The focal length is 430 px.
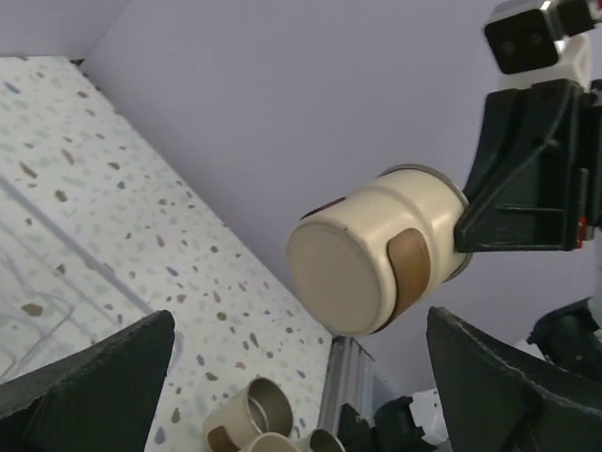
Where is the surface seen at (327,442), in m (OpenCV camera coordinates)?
(0.035, 0.280, 0.540)

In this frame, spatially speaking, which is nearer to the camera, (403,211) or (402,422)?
(403,211)

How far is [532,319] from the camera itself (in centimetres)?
81.0

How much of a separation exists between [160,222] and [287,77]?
0.33 metres

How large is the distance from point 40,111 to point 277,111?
0.36m

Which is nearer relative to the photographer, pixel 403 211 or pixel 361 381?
pixel 403 211

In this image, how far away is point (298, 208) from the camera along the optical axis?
841 millimetres

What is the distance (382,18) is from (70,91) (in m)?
0.51

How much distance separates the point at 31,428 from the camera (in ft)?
0.24

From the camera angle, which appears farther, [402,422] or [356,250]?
[402,422]

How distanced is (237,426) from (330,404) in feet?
0.99

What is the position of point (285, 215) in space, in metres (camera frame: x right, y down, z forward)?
(-0.031, -0.021, 0.850)

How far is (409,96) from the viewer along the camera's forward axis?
2.386 ft

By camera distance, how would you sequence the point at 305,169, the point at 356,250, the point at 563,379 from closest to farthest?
the point at 563,379 → the point at 356,250 → the point at 305,169

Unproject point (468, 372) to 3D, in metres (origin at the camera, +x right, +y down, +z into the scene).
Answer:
(0.042, 0.037, 0.104)

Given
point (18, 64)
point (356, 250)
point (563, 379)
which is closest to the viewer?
point (563, 379)

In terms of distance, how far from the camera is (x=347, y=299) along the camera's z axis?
0.21 m

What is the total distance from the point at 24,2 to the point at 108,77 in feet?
0.78

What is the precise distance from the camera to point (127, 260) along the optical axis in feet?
1.89

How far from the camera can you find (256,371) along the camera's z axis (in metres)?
0.64

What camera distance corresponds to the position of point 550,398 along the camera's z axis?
70mm

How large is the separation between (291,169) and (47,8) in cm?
43.4

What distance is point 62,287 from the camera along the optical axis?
0.48 metres
